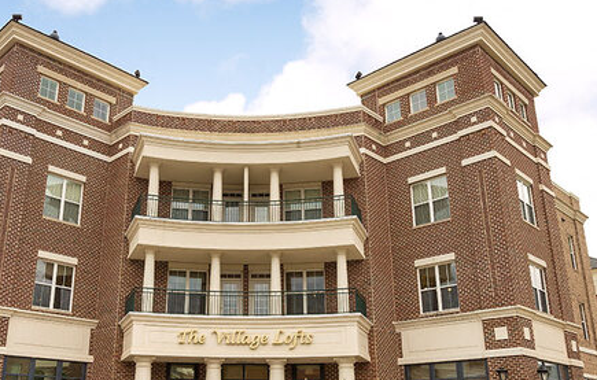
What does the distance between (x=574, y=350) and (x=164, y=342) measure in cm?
1586

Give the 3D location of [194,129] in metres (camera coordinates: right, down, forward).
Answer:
(-4.32, -2.49, 24.84)

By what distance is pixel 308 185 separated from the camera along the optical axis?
25.2 m

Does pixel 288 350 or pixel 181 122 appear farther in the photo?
pixel 181 122

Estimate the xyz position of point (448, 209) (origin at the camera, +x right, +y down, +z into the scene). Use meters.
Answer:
(5.65, 0.75, 23.53)

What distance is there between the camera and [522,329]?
67.9ft

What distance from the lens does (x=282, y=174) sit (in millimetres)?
24494

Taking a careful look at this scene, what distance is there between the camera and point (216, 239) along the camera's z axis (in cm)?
2219

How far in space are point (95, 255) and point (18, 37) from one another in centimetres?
890

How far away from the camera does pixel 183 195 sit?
2462cm

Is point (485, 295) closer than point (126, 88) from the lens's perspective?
Yes

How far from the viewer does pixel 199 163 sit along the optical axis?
76.2 feet

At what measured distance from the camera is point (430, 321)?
22.3m

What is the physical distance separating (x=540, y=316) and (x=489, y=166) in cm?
562

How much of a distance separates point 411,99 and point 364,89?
229 centimetres

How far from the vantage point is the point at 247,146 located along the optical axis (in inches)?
919

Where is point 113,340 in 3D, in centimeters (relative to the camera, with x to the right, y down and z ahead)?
(-658, 536, 2076)

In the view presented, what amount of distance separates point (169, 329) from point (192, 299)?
7.95ft

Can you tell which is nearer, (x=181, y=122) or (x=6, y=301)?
(x=6, y=301)

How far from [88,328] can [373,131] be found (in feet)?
45.3

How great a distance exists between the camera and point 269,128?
82.9ft
